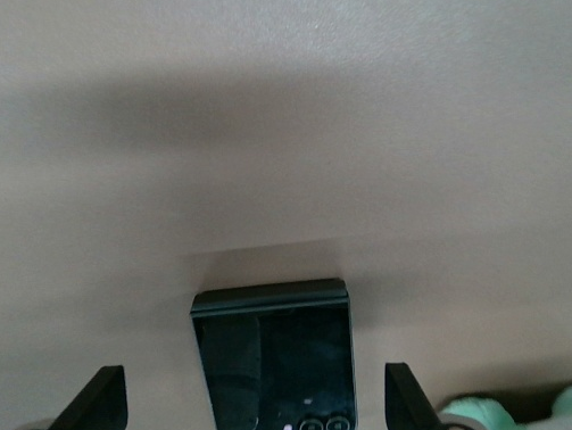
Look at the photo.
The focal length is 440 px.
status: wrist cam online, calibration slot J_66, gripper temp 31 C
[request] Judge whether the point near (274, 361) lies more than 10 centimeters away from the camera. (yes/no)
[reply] yes
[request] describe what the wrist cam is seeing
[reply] A black, glossy-faced device sits at the bottom centre against a plain grey-beige surface, with two ring-shaped marks near its lower edge. Dark gripper fingers show on either side of it, and something mint green is partly visible in the bottom right corner. Soft shadows fall across the surface.
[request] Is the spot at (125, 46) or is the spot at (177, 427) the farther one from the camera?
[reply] spot at (177, 427)
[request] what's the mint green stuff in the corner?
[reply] I can't tell for sure; it's a rounded, pale green item cut off by the frame edge.
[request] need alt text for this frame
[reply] A glossy black device between two dark gripper fingers on a plain grey-beige surface.
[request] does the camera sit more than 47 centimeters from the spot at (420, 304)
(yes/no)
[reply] no
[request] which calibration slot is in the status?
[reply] J_66
